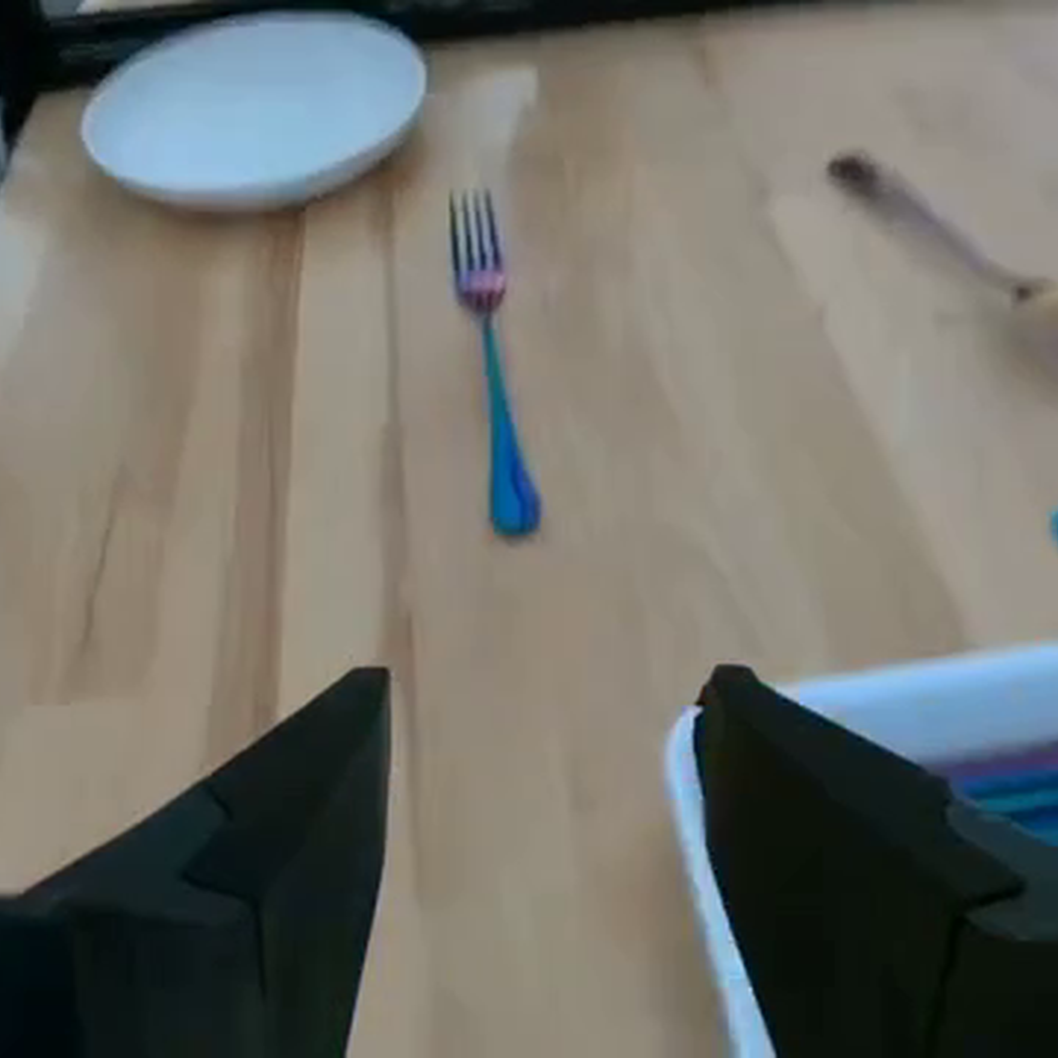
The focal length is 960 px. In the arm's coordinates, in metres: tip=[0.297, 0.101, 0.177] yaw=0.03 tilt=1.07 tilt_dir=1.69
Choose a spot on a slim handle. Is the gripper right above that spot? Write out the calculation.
Slim handle: at (515, 495)
Where the gripper would land: (597, 1054)
Gap right in the image ~ -0.014 m
Gap up in the image ~ 0.192 m
Image right, in the arm's axes = (cos(yaw), sin(yaw)) = (cos(0.03), sin(0.03)) = (1.000, 0.030)
Image up, in the arm's axes = (-sin(yaw), cos(yaw)) = (-0.030, 1.000)
Move = gap right * image right + gap up * image up = -0.014 * (1.000, 0.030) + 0.192 * (-0.030, 1.000) = (-0.020, 0.192) m
New position = tip + move = (0.297, 0.101) + (-0.020, 0.192) = (0.277, 0.293) m
Distance to move = sqrt((-0.020)**2 + 0.192**2) = 0.193 m
Lined up (within 0.02 m)? 0.193 >= 0.02, so no
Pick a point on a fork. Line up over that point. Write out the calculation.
Fork: at (468, 207)
Where the gripper would land: (597, 1054)
Gap right in the image ~ -0.032 m
Gap up in the image ~ 0.393 m
Image right, in the arm's axes = (cos(yaw), sin(yaw)) = (cos(0.03), sin(0.03)) = (1.000, 0.030)
Image up, in the arm's axes = (-sin(yaw), cos(yaw)) = (-0.030, 1.000)
Move = gap right * image right + gap up * image up = -0.032 * (1.000, 0.030) + 0.393 * (-0.030, 1.000) = (-0.044, 0.392) m
New position = tip + move = (0.297, 0.101) + (-0.044, 0.392) = (0.253, 0.493) m
Distance to move = sqrt((-0.044)**2 + 0.392**2) = 0.394 m
Lined up before moving (within 0.02 m)? 0.394 >= 0.02, so no
